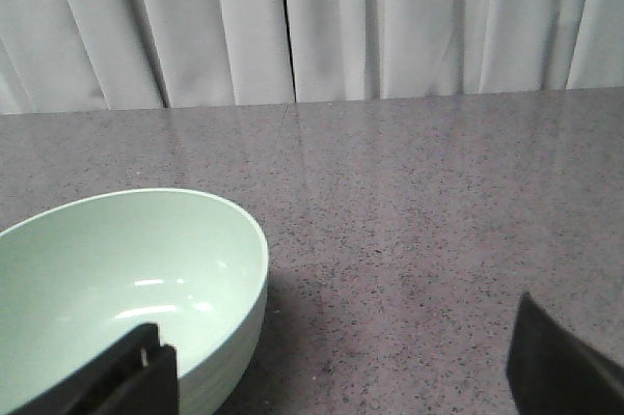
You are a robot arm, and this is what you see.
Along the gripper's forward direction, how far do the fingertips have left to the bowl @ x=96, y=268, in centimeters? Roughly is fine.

24 cm

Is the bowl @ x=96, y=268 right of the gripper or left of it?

left

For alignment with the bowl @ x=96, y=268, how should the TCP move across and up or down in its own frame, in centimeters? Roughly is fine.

left: 18 cm, down: 10 cm

